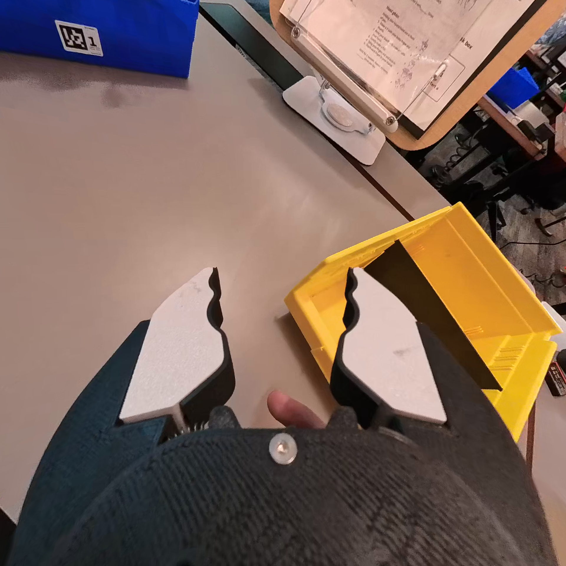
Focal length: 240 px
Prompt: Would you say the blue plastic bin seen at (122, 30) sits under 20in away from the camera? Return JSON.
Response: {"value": true}

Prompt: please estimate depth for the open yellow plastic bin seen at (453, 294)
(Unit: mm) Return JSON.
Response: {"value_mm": 385}

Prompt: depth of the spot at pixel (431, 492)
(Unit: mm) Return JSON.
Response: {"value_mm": 44}

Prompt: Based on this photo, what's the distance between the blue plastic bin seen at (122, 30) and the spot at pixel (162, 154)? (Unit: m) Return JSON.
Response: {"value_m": 0.159}

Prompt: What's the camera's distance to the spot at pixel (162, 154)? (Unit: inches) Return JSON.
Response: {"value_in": 12.1}

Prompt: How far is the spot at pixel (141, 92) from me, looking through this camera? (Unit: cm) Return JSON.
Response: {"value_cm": 33.4}

